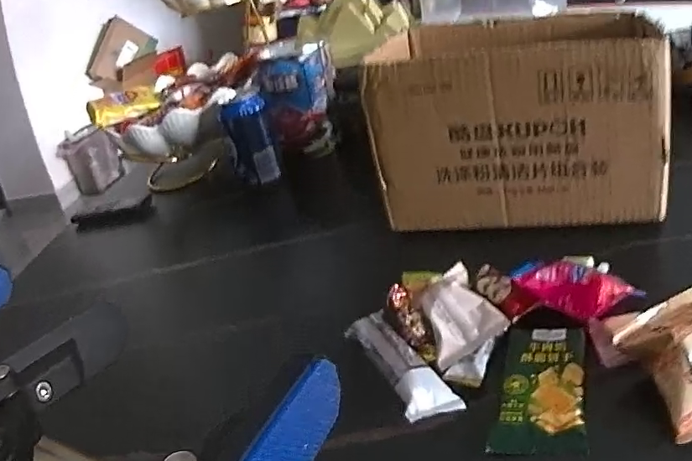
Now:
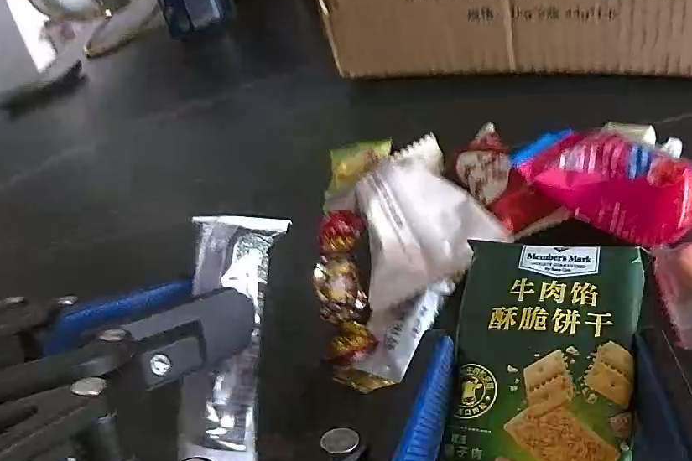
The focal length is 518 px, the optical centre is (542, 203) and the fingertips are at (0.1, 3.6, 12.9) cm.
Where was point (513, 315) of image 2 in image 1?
[531, 356]
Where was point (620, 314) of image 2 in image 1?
[576, 353]
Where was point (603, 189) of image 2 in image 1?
[560, 289]
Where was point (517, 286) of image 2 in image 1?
[532, 345]
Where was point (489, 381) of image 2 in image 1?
[523, 380]
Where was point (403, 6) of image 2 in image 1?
[437, 187]
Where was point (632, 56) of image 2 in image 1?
[580, 213]
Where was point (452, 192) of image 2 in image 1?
[475, 298]
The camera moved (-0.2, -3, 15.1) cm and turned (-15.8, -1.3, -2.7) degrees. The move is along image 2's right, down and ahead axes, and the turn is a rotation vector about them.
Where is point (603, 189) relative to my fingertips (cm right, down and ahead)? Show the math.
Same point in image 1: (560, 289)
Lens distortion: small
Without the rotation = (560, 289) rotated by (15.8, 1.3, 2.7) degrees = (571, 146)
Shift in y = 146 - 189 = -43 px
Pixels from centre = 146 - 203 = -57 px
Depth = (focal length × move down - pixels from centre × move ahead) / shift = (518 × (-3) - (-57) × 15.1) / (-43) = (-1554 - (-860.7)) / (-43) = -693.3 / (-43) = 16.1 cm
Right of the camera = (x - centre x) × depth / focal length = (603 - 542) × 16.1 / 518 = 1.9 cm
Down from the camera = (y - centre y) × depth / focal length = (189 - 203) × 16.1 / 518 = -0.4 cm
Offset = (right, down, depth) - fingertips = (1.9, -0.4, 16.1) - (0.1, 3.6, 12.9) = (1.8, -4.0, 3.2) cm
Between the fingers? no
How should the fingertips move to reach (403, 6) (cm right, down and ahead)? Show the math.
Same point in image 1: (437, 187)
Lens distortion: too large to triangulate
Depth ≈ 23.5 cm
Right of the camera ≈ -6.8 cm
Down from the camera ≈ -9.7 cm
Offset = (right, down, depth) - fingertips = (-6.8, -9.7, 23.5) - (0.1, 3.6, 12.9) = (-6.9, -13.3, 10.6) cm
Between the fingers? no
